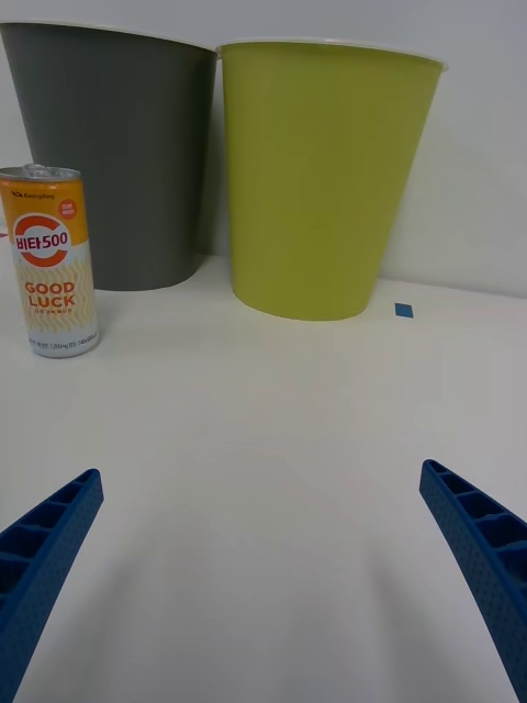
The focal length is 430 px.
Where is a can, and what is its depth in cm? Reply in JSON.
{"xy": [46, 218], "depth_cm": 28.1}
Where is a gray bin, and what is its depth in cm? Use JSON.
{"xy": [137, 127], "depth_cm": 37.6}
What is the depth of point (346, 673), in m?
0.162
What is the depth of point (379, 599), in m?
0.189
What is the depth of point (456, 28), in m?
0.427
